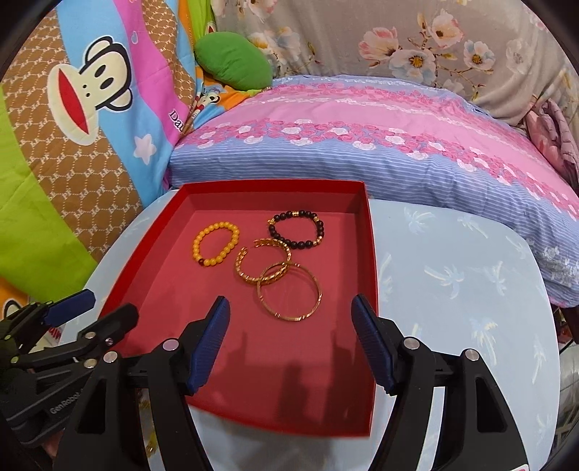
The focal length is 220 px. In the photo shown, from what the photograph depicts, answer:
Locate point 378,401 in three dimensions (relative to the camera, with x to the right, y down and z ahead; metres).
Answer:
(0.067, 0.120, 0.130)

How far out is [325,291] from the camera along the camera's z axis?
203mm

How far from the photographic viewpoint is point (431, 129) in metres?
0.385

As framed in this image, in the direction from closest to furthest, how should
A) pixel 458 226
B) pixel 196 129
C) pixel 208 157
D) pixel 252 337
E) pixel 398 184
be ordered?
1. pixel 252 337
2. pixel 458 226
3. pixel 398 184
4. pixel 208 157
5. pixel 196 129

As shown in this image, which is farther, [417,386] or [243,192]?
[243,192]

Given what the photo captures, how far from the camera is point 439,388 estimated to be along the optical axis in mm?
124

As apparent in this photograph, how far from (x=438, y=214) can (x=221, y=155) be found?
1.178 ft

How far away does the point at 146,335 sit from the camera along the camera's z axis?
0.182 metres

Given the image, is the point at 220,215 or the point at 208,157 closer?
the point at 220,215

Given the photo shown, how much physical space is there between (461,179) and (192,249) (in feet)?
1.292

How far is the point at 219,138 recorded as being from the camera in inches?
15.91

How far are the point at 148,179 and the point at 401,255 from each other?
1.401 feet

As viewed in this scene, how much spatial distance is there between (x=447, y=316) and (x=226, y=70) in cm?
85.3

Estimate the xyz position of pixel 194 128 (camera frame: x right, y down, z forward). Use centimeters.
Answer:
(-24.1, -28.8, 47.1)

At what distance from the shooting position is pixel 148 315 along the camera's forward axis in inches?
7.82

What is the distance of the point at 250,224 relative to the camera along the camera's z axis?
10.78 inches

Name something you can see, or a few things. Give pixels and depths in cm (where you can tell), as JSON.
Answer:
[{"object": "bangle", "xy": [290, 316]}, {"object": "table", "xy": [452, 290], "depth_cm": 18.0}, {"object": "tray", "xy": [369, 254]}]

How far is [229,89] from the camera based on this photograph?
1.990 feet
